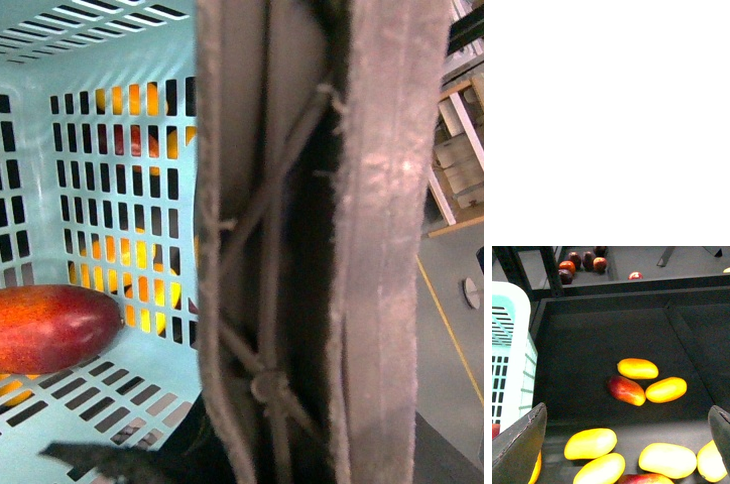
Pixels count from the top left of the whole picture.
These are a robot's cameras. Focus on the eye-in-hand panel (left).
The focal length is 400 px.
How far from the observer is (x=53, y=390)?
269mm

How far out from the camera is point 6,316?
260 millimetres

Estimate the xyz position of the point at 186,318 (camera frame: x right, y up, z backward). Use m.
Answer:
(-0.039, -0.055, -0.290)

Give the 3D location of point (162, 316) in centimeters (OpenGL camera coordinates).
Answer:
(-6.1, -5.7, -31.1)

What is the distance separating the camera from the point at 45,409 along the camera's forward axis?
25.5cm

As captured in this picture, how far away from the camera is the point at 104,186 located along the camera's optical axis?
0.986 ft

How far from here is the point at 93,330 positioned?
11.24 inches

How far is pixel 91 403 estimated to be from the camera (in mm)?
258

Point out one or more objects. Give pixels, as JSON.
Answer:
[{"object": "handle", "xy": [384, 252]}]

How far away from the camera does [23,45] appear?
0.26m

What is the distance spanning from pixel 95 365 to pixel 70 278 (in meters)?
0.09

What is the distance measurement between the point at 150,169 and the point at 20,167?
109mm

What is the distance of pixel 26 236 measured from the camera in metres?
0.32

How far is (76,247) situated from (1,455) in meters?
0.15

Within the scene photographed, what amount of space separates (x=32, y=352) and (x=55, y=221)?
0.11m
